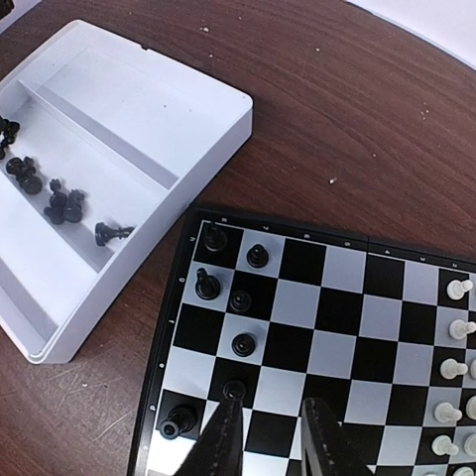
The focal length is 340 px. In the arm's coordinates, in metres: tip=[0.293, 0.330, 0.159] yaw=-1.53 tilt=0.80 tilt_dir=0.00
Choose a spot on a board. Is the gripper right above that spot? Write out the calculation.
Board: at (351, 314)
Going straight down, the gripper lands at: (264, 388)
Gap right in the image ≈ 0.063 m
Gap up in the image ≈ 0.049 m
Image right, in the arm's axes = (cos(yaw), sin(yaw)) = (cos(-1.53), sin(-1.53)) = (0.041, -0.999)
Image up, in the arm's axes = (-sin(yaw), cos(yaw)) = (0.999, 0.041)
Move = gap right · image right + gap up · image up = 0.063 · (0.041, -0.999) + 0.049 · (0.999, 0.041) = (0.052, -0.061) m
New position = tip + move = (0.293, 0.330) + (0.052, -0.061) = (0.345, 0.269) m
Distance to move = √(0.052² + (-0.061)²) = 0.080 m
Lined up (within 0.02 m)? 0.080 ≥ 0.02, so no
